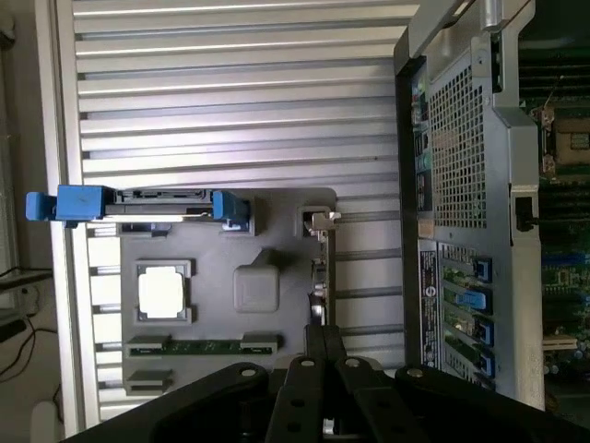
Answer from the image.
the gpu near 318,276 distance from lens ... 30 centimeters.
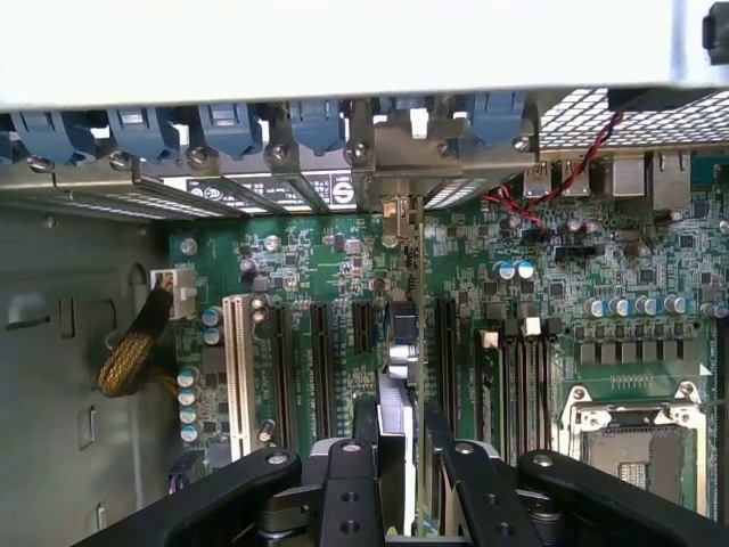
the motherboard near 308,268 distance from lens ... 22 centimeters.
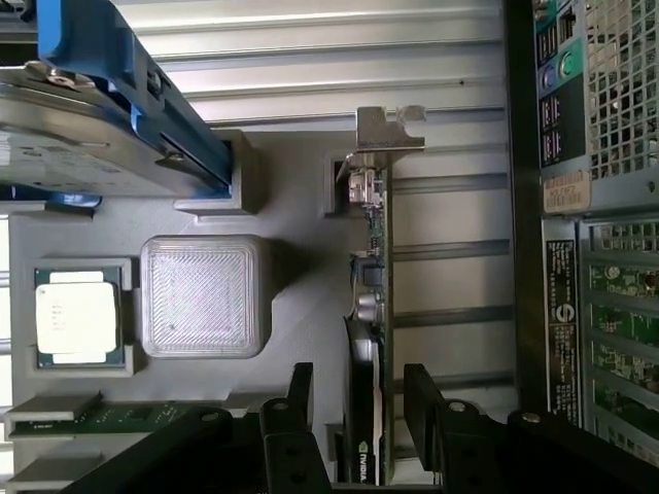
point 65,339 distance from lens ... 21 centimeters.
